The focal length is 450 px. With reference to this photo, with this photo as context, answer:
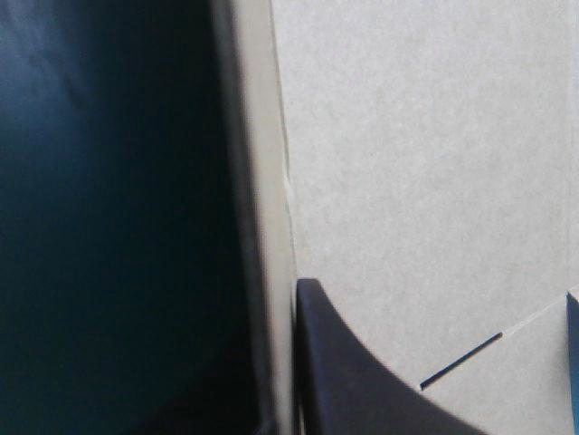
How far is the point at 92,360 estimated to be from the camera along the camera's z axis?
0.476 feet

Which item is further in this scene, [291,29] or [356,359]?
[291,29]

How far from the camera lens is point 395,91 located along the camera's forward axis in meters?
0.185

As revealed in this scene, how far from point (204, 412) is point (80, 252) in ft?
0.305

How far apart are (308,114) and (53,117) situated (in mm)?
85

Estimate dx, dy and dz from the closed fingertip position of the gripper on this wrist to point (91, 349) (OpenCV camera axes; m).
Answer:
(-0.064, 0.018, 0.025)

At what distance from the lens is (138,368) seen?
15.2 cm

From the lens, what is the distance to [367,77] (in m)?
0.179

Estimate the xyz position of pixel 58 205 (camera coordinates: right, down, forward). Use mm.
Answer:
(-68, 3, 135)

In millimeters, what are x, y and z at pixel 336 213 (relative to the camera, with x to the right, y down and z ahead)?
(21, 7, 181)

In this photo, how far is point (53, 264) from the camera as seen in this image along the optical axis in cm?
13.6

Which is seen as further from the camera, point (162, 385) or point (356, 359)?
point (162, 385)

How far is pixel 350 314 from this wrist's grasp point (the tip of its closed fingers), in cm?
7.7

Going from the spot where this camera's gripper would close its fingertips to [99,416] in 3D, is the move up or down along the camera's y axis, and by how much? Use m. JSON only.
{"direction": "down", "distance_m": 0.041}

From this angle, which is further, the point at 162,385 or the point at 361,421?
the point at 162,385

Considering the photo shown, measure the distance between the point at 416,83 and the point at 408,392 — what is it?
149mm

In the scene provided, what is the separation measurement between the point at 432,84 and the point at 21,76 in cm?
15.4

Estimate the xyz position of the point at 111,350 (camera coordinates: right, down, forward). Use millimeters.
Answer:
(-57, 50, 147)

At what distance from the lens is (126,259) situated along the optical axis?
0.476 feet

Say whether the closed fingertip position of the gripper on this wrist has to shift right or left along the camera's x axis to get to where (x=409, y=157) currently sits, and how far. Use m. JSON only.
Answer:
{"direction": "right", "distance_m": 0.052}

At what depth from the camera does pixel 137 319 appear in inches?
5.88

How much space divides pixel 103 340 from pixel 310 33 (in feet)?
0.419

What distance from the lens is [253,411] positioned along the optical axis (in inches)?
2.48

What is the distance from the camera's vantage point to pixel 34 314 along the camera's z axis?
0.136m
